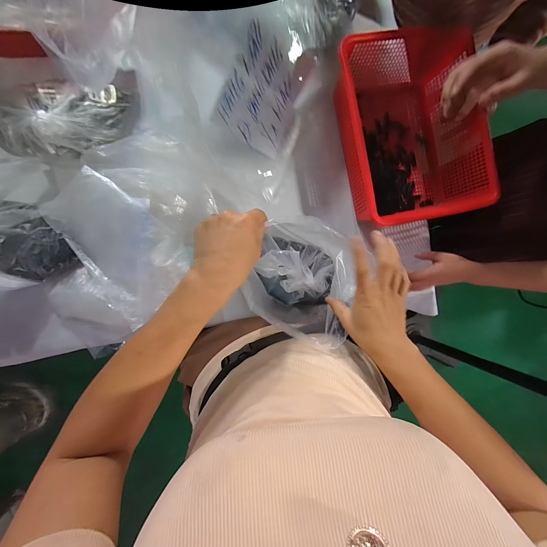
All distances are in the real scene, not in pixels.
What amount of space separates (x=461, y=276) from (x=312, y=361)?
1.248 ft

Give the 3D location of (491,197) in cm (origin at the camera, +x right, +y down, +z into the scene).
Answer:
(42.7, -14.9, 48.9)

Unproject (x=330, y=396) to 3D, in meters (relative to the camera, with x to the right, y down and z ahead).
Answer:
(0.061, 0.132, 0.268)

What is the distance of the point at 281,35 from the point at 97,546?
0.73 m

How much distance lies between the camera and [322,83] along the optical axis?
1.744 ft

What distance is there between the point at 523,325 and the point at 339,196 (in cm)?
139.3

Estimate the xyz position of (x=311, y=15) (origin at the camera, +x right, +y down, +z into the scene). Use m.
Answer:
(0.073, -0.499, 0.484)

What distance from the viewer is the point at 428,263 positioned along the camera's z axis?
564 millimetres

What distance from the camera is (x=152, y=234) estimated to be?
443 mm

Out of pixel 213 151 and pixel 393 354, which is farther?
pixel 213 151

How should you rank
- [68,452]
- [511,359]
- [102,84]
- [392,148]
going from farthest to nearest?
[511,359], [392,148], [102,84], [68,452]

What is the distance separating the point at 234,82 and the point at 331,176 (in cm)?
26.9

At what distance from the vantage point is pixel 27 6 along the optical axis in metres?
0.43

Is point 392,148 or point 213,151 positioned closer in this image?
point 213,151

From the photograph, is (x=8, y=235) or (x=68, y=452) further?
(x=8, y=235)

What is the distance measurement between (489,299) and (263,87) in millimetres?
1474

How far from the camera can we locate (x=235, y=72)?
491 millimetres

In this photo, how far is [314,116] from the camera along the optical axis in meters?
0.55

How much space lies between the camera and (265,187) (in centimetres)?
54.8

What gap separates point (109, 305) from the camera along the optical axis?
1.496ft

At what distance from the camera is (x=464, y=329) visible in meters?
1.37

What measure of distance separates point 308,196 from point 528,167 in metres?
0.46

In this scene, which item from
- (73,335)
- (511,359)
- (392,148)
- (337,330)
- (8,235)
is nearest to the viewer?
(337,330)
